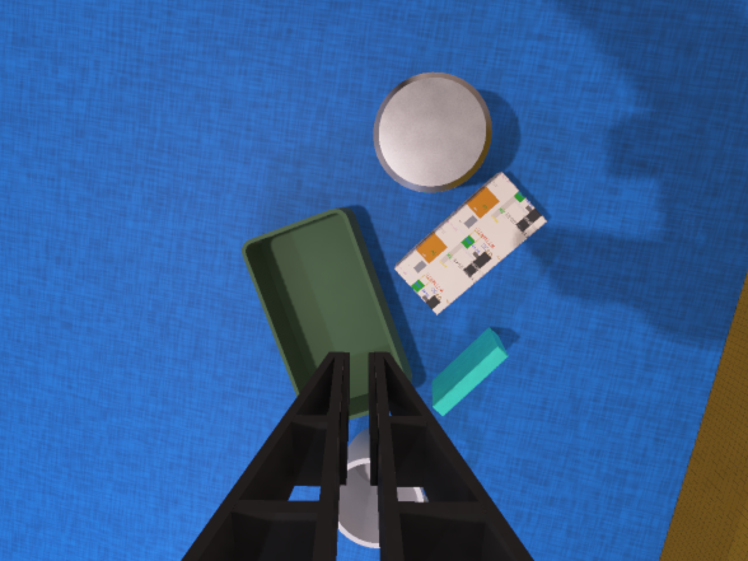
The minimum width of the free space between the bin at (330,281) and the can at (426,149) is 47 mm.
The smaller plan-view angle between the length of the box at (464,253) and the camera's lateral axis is 43°.
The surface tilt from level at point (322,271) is 0°.
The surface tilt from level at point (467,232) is 0°.
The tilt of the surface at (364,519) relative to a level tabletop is 85°.
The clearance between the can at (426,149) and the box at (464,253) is 16 mm.
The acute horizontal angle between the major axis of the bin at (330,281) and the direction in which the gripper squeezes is 70°.
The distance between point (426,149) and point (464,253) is 111 mm.
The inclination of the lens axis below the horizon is 78°.
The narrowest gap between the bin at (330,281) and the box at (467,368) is 18 mm.
